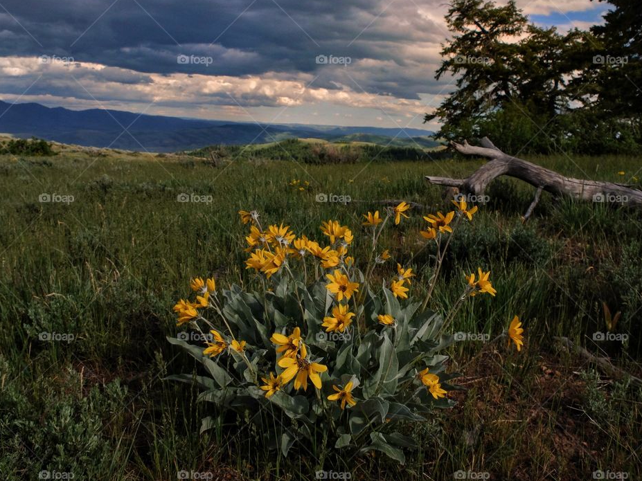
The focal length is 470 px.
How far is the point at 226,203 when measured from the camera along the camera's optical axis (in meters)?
6.54

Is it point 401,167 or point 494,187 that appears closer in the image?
point 494,187

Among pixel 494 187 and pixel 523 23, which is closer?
pixel 494 187

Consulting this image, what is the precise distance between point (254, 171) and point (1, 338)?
7411mm

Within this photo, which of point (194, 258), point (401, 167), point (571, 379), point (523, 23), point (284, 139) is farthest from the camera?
point (523, 23)

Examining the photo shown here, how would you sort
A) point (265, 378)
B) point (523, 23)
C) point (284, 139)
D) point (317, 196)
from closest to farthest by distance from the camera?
point (265, 378) → point (317, 196) → point (284, 139) → point (523, 23)

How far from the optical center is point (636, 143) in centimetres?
1634

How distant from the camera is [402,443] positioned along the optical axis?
7.18 feet

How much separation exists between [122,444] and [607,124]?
66.2 ft

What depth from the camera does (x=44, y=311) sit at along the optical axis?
319 centimetres

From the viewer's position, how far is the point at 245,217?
2722 millimetres

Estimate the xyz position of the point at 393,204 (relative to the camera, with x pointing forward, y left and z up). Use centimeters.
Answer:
(656, -100, 50)

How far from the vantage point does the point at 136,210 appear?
6.55 metres

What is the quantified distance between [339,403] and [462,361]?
1192mm

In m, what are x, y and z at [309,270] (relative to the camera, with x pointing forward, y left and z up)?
(4.00, 0.10, -0.26)

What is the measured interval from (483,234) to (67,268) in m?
3.79

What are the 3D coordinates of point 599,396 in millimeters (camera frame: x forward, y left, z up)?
(2641, -1551, -868)

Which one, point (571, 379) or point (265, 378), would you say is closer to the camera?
point (265, 378)

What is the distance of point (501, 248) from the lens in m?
4.62

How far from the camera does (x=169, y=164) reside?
13805 mm

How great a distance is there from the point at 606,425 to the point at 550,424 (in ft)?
1.08

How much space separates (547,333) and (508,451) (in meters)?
1.43

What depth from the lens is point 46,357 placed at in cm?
297
